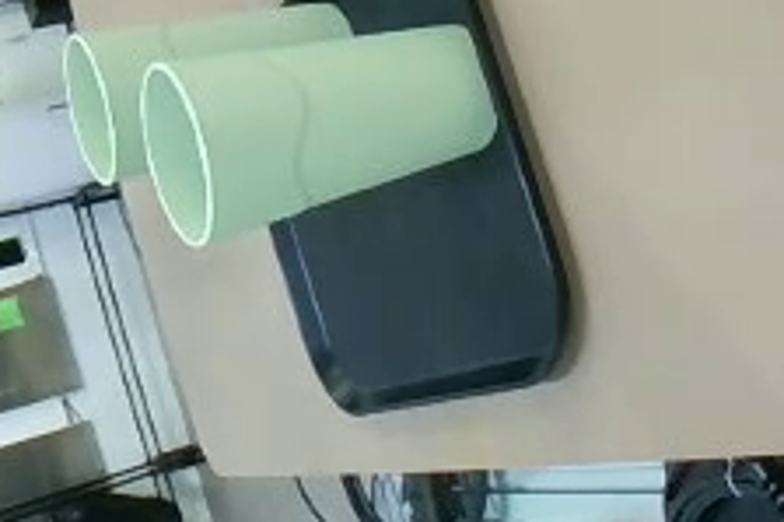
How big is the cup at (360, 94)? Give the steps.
True size: about 16.7 cm
Edges: (151, 164), (477, 56)
Size in pixels = sqrt((477 - 151)^2 + (164 - 56)^2) = 343 px
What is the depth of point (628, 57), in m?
0.523
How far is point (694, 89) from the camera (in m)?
0.492
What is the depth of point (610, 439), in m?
0.611
